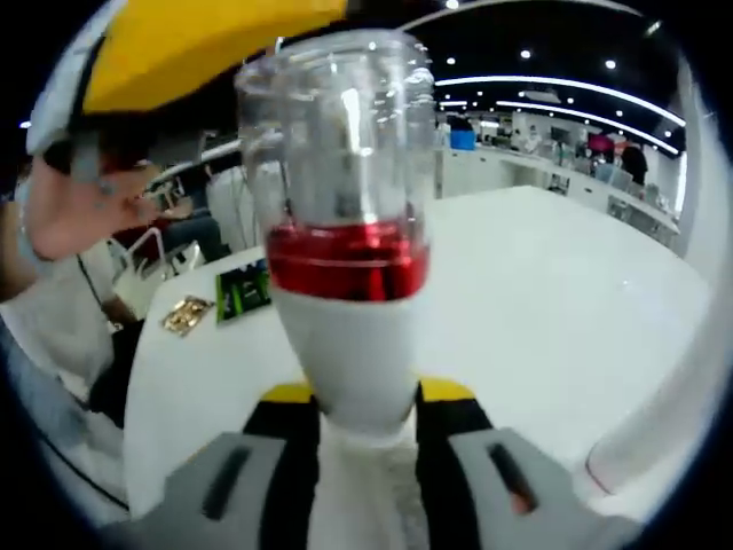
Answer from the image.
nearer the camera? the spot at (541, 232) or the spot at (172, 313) The spot at (172, 313) is nearer.
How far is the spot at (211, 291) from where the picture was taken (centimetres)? I'd estimate 26.7 centimeters.
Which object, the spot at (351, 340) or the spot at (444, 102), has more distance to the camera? The spot at (444, 102), I'd say.
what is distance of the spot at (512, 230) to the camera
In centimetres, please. I'd estimate 36.7 centimeters.
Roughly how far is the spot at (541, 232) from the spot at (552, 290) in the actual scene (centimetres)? I'd say 20.4 centimeters.
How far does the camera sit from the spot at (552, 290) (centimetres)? The camera is 22.1 centimeters from the spot at (552, 290).
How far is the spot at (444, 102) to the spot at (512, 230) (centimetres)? Approximately 588.9 centimeters.
